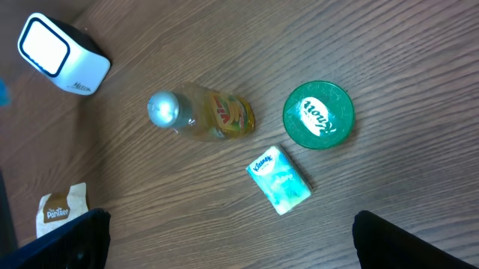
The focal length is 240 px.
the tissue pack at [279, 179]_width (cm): 5
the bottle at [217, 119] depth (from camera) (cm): 24
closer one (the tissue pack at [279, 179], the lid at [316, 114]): lid
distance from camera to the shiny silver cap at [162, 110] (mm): 197
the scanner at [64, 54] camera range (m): 0.40
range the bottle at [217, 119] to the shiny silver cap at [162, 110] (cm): 6
